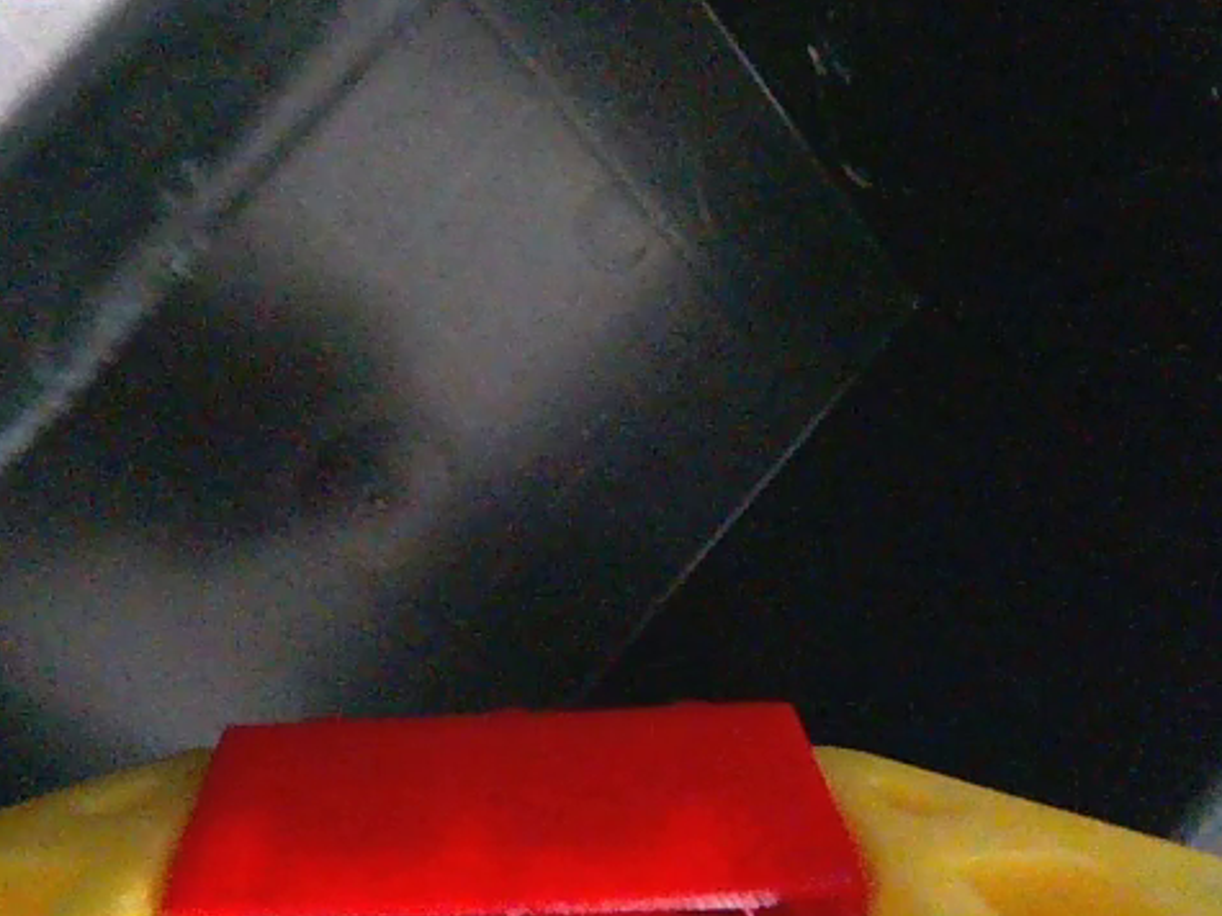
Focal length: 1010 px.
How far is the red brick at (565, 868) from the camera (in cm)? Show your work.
Real size ~ 4.6 cm
Edge pixels: (171, 868), (865, 868)
Size in the image = 865 - 171 = 694 px
Depth = focal length * real size / size in the image = 1010 * 4.6 / 694 = 6.7 cm
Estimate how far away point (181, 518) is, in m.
0.13
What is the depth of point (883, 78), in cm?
11.9
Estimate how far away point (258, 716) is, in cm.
13.9
